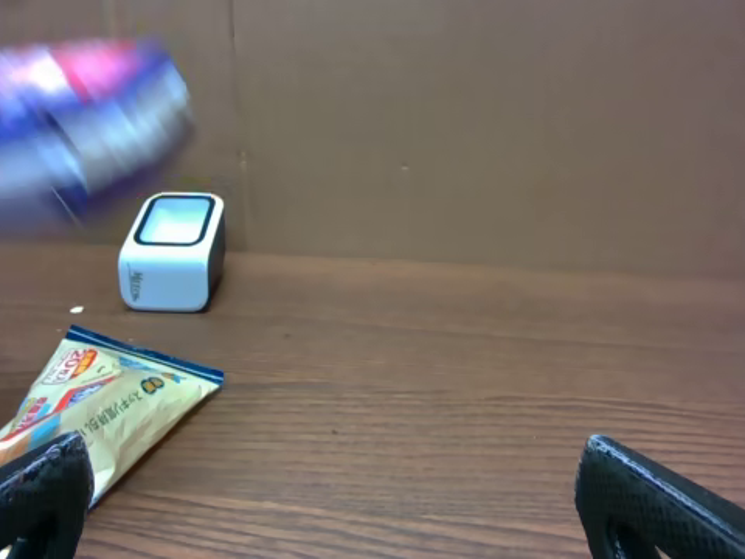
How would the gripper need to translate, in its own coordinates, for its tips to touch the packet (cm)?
left: 14.9, up: 4.6, forward: 16.8
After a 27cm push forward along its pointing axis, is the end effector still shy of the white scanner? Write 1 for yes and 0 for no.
1
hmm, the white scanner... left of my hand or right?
left
